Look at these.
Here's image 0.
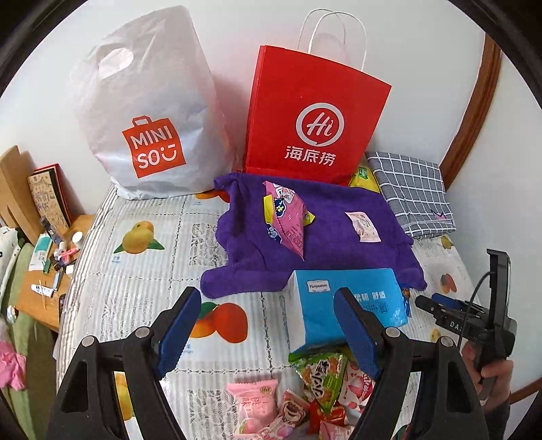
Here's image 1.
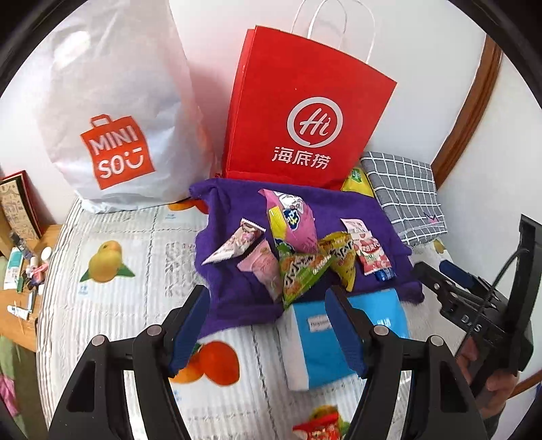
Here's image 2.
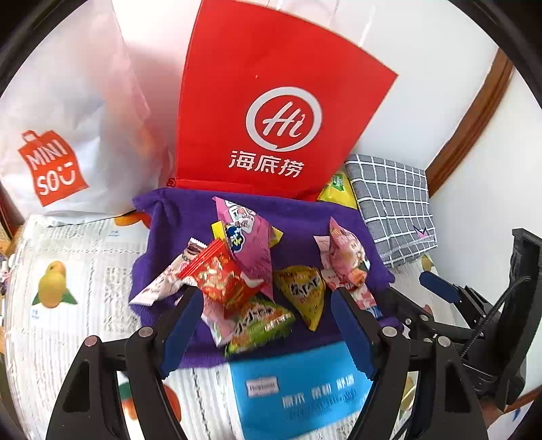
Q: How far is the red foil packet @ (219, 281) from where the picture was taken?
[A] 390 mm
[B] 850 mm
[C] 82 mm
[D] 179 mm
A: [D] 179 mm
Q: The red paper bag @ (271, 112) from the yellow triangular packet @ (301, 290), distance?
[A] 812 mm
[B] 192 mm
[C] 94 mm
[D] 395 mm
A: [B] 192 mm
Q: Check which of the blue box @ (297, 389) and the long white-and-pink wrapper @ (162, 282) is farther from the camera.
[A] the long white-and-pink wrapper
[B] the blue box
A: [A] the long white-and-pink wrapper
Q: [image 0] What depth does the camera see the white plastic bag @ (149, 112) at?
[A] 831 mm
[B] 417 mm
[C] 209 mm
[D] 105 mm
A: [C] 209 mm
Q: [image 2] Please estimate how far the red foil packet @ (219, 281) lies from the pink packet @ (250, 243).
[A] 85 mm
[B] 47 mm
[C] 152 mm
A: [B] 47 mm
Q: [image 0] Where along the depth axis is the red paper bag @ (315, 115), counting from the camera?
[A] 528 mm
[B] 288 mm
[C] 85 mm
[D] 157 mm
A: [B] 288 mm
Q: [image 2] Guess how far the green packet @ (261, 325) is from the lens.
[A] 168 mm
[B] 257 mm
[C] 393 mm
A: [A] 168 mm
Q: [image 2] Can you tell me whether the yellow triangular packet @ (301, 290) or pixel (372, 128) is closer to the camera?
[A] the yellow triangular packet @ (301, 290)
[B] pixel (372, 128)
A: [A] the yellow triangular packet @ (301, 290)
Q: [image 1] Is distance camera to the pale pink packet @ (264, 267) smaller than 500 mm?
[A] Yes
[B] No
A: [A] Yes
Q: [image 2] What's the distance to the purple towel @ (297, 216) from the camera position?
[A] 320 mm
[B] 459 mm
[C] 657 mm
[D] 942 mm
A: [A] 320 mm
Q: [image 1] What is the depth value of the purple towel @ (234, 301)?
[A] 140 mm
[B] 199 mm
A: [B] 199 mm
